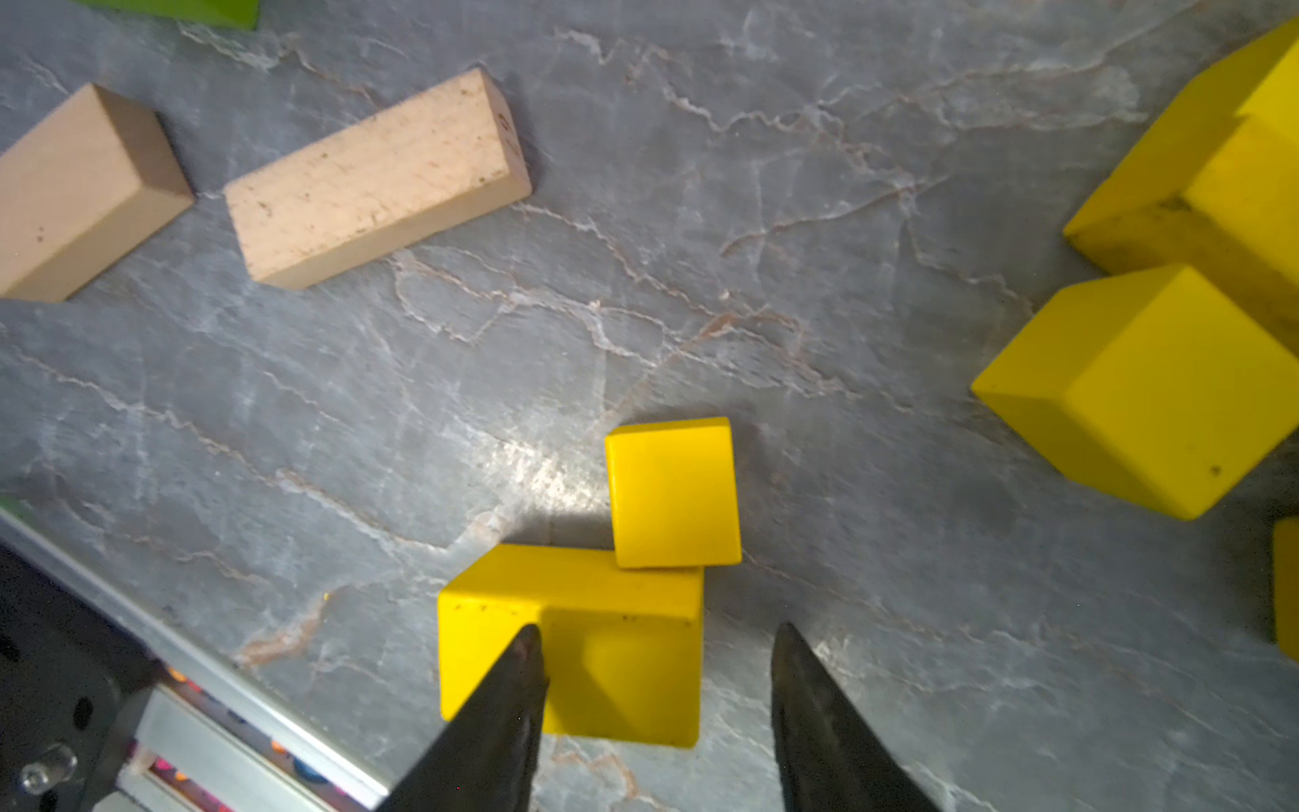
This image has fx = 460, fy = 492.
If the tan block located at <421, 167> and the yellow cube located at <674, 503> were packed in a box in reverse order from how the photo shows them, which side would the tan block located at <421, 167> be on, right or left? right
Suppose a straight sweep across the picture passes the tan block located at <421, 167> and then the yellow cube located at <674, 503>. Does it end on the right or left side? right
